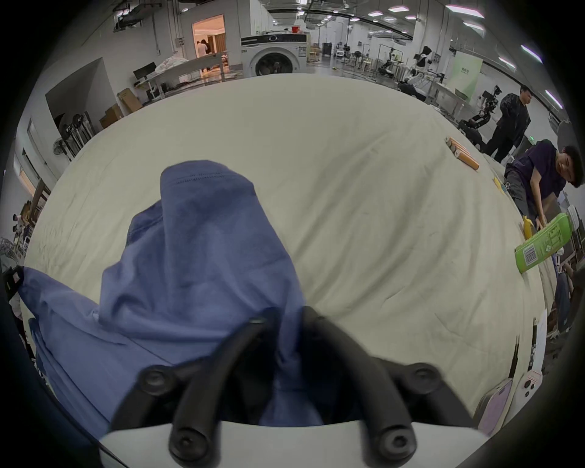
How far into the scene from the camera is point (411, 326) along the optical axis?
99 millimetres

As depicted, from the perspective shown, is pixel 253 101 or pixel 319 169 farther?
pixel 253 101

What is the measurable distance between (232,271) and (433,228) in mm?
212

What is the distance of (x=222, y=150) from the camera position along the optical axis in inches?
7.59

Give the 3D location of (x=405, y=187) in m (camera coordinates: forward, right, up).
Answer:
(0.166, 0.129, 0.054)

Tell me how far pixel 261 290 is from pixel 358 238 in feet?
0.334

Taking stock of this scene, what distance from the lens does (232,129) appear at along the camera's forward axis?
0.731ft

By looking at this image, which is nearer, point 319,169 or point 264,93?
point 319,169

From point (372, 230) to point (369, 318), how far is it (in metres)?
0.071

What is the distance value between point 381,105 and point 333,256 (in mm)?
444

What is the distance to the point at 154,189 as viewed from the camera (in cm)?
16.3

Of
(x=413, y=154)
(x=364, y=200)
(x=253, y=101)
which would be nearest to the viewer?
(x=364, y=200)

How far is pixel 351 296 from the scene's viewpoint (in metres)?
0.110

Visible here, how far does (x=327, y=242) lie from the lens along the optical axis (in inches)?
5.15

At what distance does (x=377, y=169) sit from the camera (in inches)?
6.99

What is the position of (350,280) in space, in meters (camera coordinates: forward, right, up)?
(0.116, 0.041, -0.032)

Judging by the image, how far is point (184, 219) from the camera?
0.592ft

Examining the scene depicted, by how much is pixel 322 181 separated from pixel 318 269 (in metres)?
0.089

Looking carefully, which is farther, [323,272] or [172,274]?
[172,274]

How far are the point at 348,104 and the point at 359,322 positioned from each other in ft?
1.298

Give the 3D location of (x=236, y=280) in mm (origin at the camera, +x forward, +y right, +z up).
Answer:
(165, -56, -46)

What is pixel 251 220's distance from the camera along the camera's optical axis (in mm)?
190

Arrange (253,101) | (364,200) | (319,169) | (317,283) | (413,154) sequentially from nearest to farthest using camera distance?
(317,283) < (364,200) < (319,169) < (413,154) < (253,101)
